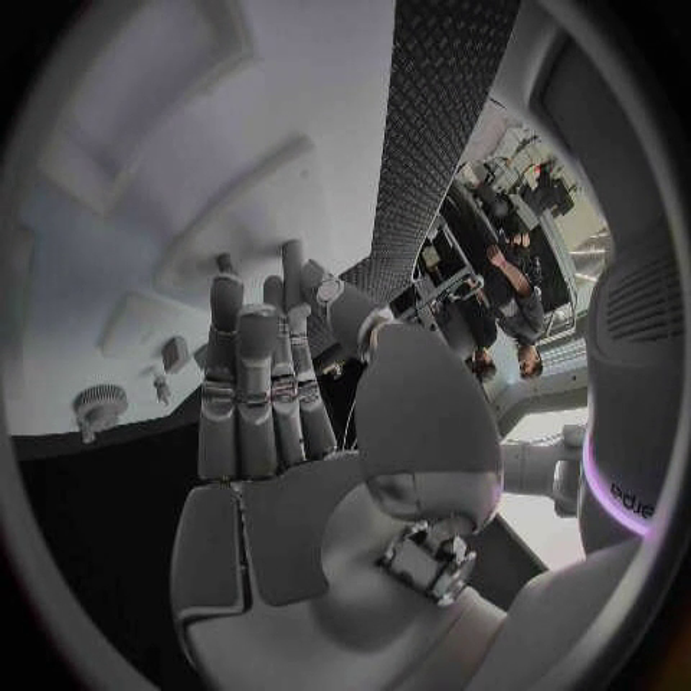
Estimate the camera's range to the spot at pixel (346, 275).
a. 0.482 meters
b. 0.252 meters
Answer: b
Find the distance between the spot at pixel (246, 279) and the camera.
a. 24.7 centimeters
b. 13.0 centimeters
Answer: b
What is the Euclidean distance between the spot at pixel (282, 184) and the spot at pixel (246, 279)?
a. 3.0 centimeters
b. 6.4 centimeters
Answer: b
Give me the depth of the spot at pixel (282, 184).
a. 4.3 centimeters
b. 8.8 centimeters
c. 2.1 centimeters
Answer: b
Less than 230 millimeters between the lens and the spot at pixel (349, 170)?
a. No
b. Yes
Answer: b
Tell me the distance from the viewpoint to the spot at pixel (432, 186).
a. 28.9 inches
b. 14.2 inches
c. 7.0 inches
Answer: c
